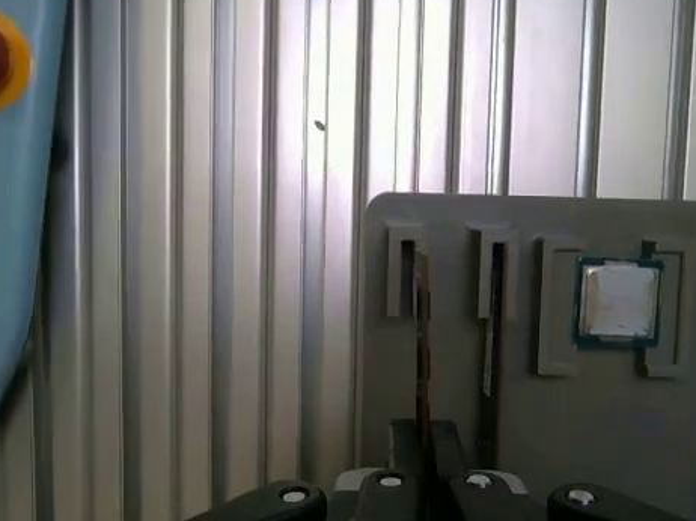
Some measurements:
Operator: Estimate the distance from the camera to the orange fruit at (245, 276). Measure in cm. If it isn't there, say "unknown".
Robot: unknown
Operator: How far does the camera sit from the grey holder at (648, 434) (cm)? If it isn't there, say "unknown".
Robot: Looks like 25.4 cm.
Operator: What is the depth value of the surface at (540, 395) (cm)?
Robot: Roughly 25.4 cm from the viewpoint.
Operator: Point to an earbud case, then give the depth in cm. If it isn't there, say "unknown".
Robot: unknown
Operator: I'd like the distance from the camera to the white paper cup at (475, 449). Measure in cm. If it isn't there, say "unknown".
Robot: unknown
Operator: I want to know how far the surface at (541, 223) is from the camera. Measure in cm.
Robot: Approximately 24.9 cm.
